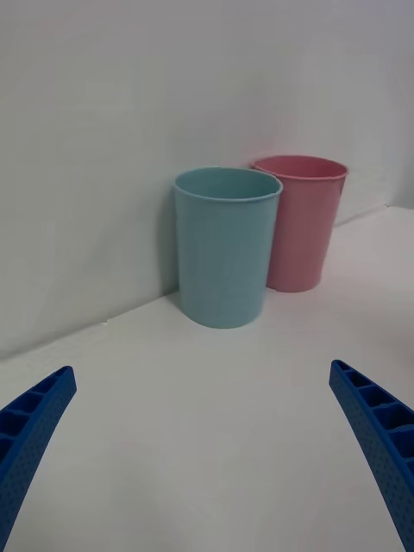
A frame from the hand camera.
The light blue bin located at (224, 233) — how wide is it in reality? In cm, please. 14.4 centimeters
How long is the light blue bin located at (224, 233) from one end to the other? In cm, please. 26.3 centimeters
